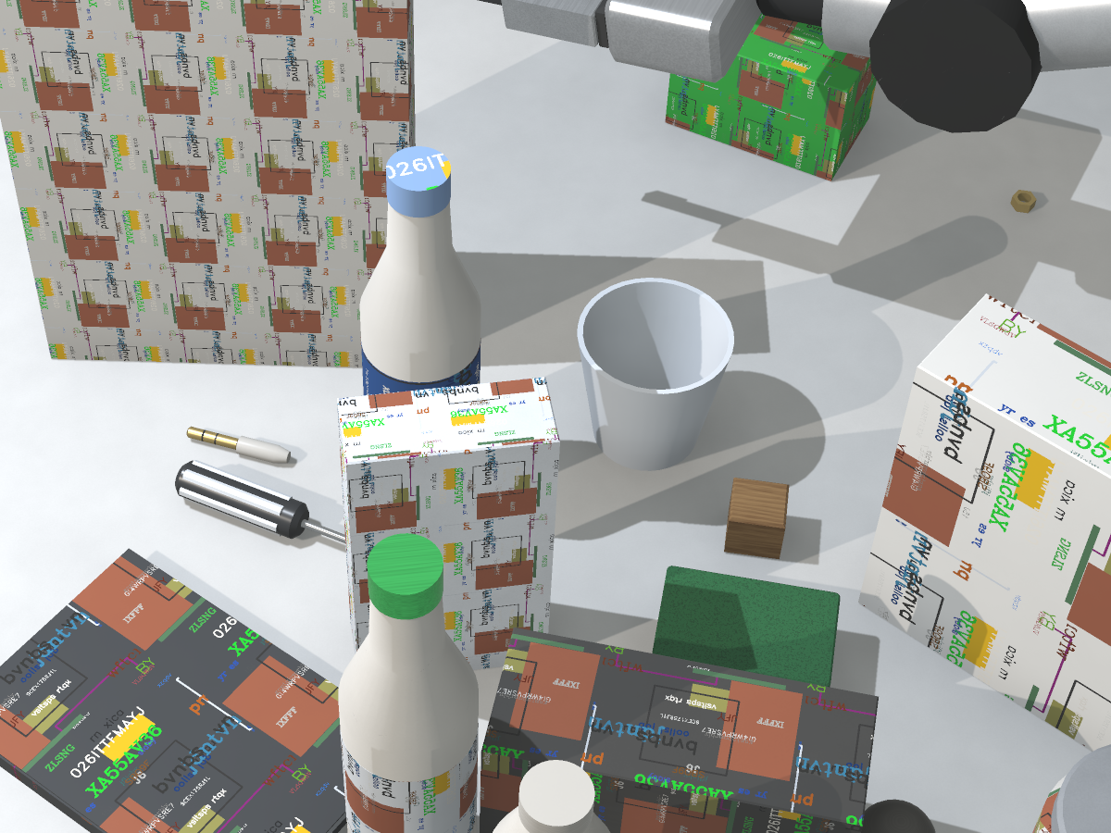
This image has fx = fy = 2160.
The distance from the camera to the cube at pixel (756,518) is 112.7 cm.
The bottle at pixel (408,703) has a depth from the camera of 88.9 cm.
The distance from the camera to pixel (958,578) comes out to 106.2 cm.
The scene depth at the screwdriver at pixel (246,501) is 113.4 cm.
